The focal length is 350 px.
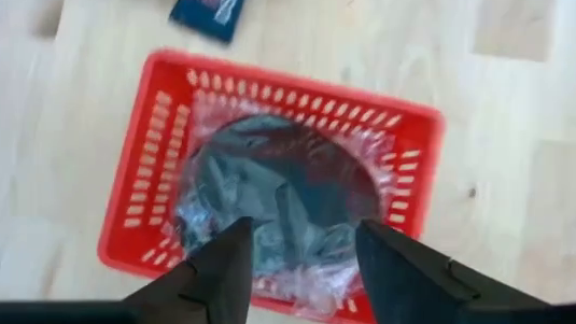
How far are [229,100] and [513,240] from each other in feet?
0.648

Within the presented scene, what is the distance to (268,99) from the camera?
0.189 meters

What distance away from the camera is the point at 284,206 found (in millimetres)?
171

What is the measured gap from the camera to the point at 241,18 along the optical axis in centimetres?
23.8

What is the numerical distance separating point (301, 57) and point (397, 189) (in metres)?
0.109

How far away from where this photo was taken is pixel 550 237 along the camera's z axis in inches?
8.95

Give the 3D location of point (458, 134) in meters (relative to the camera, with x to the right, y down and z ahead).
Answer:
(0.110, -0.018, 0.233)

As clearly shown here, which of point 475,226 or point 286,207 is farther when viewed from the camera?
point 475,226

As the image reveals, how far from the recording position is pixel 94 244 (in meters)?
0.222

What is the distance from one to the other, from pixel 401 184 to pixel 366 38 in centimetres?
10.8

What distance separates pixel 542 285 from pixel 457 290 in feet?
0.705

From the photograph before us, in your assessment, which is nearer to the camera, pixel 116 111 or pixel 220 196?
pixel 220 196

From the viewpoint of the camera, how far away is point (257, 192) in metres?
0.172

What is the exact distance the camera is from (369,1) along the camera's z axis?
241 mm

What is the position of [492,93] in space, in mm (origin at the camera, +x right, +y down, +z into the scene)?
(134, -45, 236)

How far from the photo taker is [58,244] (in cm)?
22.1

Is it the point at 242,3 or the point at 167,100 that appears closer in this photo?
the point at 167,100

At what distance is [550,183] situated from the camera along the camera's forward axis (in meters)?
0.231

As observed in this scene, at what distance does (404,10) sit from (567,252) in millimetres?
188

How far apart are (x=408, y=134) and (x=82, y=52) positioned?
219 millimetres

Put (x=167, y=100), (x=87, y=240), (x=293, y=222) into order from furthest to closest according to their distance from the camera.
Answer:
1. (x=87, y=240)
2. (x=167, y=100)
3. (x=293, y=222)

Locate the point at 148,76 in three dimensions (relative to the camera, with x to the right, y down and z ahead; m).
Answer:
(-0.071, -0.043, 0.175)

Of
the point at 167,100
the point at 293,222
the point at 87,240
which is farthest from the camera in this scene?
the point at 87,240
